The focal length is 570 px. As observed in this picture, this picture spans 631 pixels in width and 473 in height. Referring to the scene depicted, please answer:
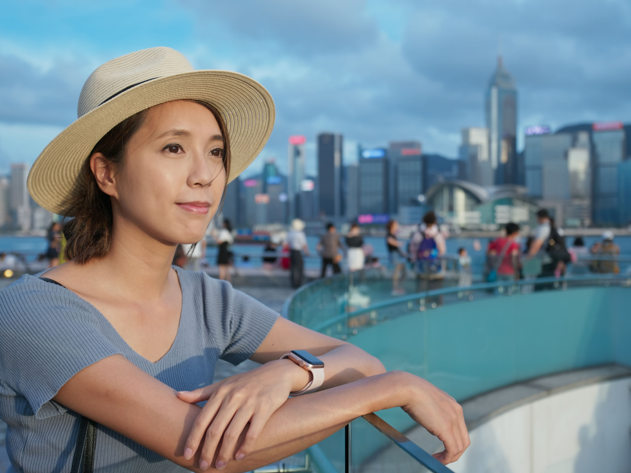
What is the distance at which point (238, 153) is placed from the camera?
171cm

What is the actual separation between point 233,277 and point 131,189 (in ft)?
44.8

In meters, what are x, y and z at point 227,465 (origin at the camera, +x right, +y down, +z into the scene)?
(-0.15, 0.39, 0.96)

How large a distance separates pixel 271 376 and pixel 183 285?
21.7 inches

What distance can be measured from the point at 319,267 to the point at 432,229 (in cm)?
784

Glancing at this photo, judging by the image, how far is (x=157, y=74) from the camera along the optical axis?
3.99ft

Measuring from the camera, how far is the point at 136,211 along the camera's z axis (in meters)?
1.24

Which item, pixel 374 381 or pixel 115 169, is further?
pixel 115 169

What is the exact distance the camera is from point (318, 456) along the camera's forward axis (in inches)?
60.2

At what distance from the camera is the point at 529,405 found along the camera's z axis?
698cm

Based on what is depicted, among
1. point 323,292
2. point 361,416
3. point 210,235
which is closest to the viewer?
point 361,416

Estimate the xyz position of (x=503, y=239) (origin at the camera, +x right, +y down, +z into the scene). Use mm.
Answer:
(3069, 42, 9480)

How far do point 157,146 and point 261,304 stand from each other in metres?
0.57

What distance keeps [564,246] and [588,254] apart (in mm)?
5890

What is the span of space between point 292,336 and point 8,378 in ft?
2.40

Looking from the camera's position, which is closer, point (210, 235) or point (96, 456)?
point (96, 456)

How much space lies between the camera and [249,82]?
1.40m

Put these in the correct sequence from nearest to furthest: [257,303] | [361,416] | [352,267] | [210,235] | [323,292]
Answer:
[361,416], [257,303], [323,292], [352,267], [210,235]

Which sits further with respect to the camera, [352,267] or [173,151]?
[352,267]

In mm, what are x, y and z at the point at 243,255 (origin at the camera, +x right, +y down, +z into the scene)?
(-2011, 530, 15758)

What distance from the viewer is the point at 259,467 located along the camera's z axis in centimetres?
102

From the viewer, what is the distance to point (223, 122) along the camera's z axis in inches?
55.2

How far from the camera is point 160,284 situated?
4.47 ft
